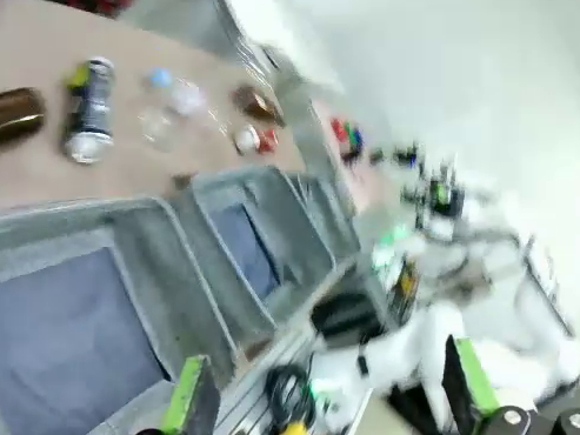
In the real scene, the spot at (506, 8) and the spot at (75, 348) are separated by 345.5 cm, point to point.
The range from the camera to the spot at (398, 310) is 205.3 cm.
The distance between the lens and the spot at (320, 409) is 94.7 cm.
